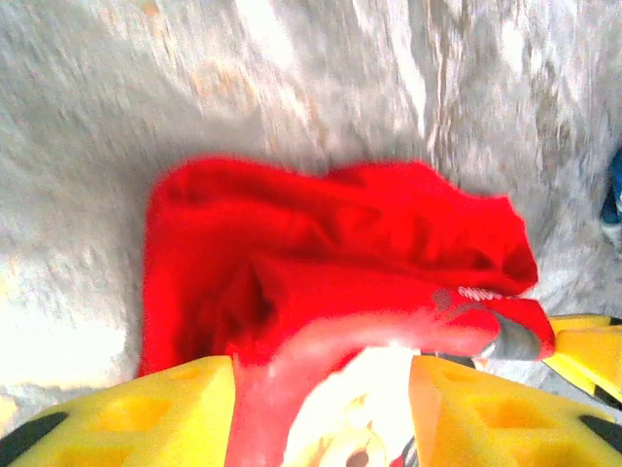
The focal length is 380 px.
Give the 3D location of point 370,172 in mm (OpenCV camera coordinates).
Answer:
(23, -26, 161)

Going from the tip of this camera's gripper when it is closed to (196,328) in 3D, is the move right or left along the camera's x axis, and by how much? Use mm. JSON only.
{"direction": "left", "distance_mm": 43}

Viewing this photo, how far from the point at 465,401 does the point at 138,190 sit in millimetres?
104

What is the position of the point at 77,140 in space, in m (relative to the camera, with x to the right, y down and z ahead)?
(-0.064, -0.025, 0.102)

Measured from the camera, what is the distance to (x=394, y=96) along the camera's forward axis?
16.7cm

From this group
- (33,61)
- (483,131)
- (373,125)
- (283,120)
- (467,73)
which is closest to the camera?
(33,61)

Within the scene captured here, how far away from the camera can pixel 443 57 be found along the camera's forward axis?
17.6cm

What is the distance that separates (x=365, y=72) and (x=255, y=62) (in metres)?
0.050

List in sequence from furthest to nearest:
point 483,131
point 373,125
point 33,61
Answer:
point 483,131 > point 373,125 > point 33,61

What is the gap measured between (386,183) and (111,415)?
0.422ft

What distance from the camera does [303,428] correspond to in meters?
0.175

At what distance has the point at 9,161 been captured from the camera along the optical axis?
9.5 cm

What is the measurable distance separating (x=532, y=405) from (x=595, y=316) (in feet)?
0.935

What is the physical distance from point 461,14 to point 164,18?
134 mm

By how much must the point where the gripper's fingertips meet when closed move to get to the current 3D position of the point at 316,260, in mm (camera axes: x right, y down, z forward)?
(-1, -25, 51)

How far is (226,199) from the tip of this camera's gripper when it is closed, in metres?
0.066

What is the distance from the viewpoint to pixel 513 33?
0.661 feet

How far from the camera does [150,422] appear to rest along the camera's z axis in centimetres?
7.2

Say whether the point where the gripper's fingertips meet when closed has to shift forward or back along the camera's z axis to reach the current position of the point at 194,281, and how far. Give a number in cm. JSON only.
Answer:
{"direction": "forward", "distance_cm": 3.6}

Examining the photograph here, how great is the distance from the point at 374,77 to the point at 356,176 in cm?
4.1

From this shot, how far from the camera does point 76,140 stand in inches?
4.01

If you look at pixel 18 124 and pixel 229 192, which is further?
pixel 229 192

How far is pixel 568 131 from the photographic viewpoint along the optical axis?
11.58 inches

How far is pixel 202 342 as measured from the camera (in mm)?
130

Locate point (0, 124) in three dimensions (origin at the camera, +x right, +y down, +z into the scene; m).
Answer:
(-0.076, -0.027, 0.091)

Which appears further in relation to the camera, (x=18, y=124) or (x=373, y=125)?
(x=373, y=125)
